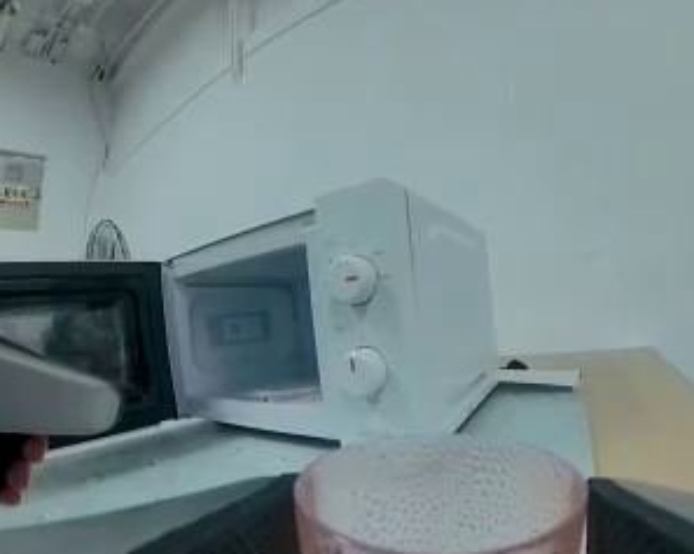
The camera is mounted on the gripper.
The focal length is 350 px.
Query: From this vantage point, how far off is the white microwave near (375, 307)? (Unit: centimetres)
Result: Approximately 28.2 cm.
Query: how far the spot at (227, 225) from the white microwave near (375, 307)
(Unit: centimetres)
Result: Approximately 138.8 cm.
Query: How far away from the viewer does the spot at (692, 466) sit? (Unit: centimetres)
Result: Approximately 16.1 cm.
